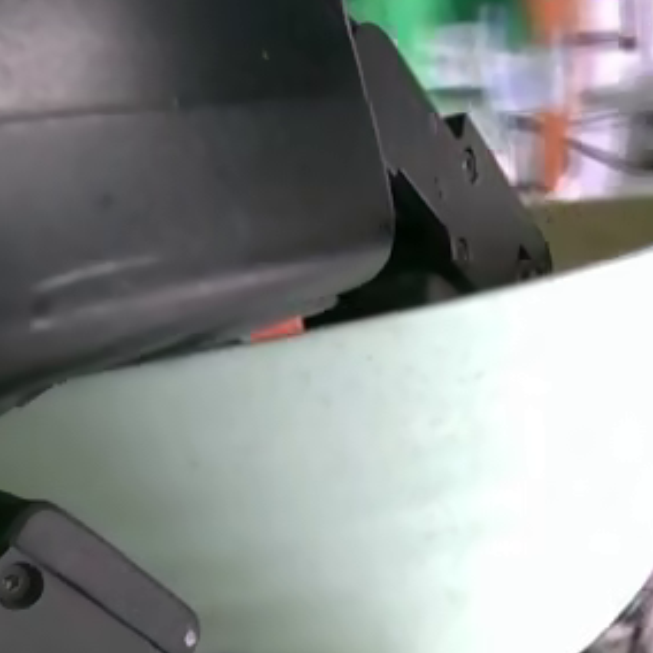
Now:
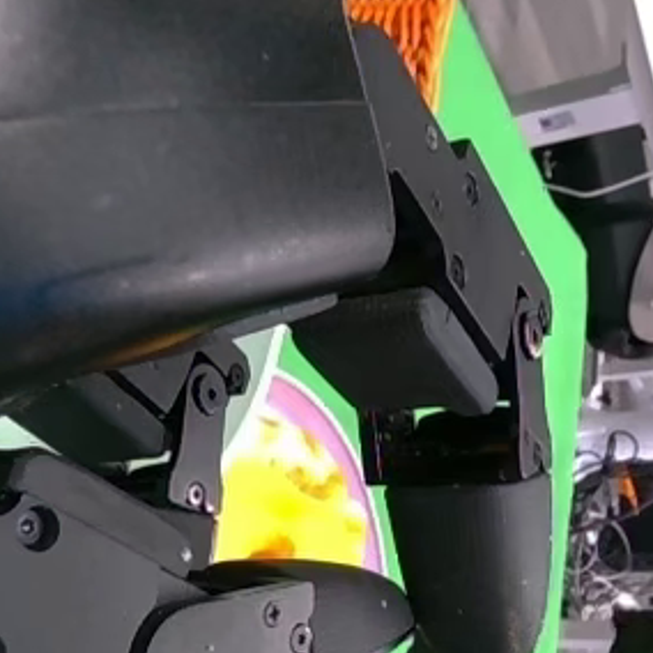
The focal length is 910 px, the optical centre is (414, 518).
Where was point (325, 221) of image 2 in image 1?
moved
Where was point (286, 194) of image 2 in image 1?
moved
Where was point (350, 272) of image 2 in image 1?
on the gripper
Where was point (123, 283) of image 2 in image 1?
on the gripper
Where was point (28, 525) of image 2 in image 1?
on the gripper
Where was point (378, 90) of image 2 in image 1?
on the gripper
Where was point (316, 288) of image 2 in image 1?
on the gripper
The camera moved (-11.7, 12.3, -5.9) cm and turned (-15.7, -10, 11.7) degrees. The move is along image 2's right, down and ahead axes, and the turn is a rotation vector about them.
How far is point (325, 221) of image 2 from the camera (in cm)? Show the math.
Same point in image 1: it moved, so can't triangulate
Estimated depth ~ 8.3 cm
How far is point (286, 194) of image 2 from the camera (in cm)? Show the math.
Same point in image 1: it moved, so can't triangulate
Estimated depth ~ 7.9 cm
